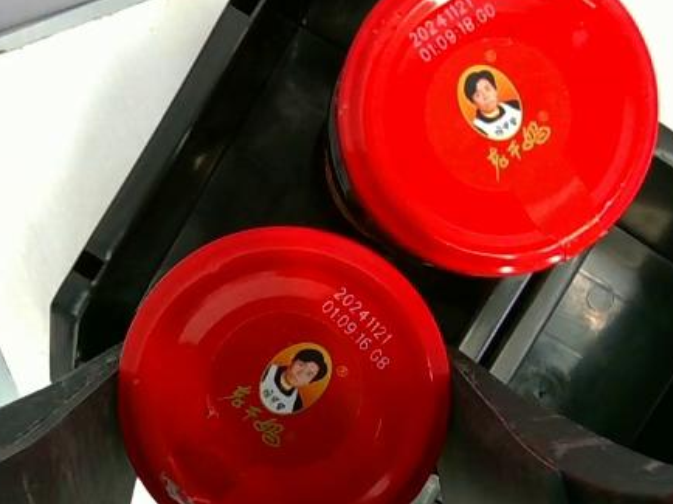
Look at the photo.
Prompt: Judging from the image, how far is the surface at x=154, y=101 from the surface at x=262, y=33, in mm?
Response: 78 mm

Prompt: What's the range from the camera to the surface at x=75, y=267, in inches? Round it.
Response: 7 in

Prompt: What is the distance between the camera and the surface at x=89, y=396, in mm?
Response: 91 mm

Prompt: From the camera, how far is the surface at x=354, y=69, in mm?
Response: 119 mm

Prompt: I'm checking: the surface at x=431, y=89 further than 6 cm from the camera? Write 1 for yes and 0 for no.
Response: 1

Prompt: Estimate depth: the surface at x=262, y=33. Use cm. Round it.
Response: 19 cm

